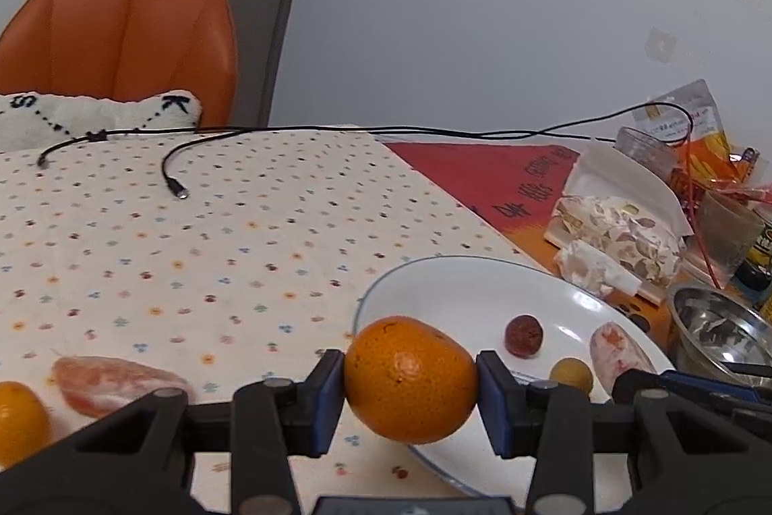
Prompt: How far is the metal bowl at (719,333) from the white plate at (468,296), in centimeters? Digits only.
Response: 23.9

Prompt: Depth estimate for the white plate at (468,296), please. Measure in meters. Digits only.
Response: 0.330

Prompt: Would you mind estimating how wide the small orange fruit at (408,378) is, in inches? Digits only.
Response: 1.5

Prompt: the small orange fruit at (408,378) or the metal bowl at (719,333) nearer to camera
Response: small orange fruit

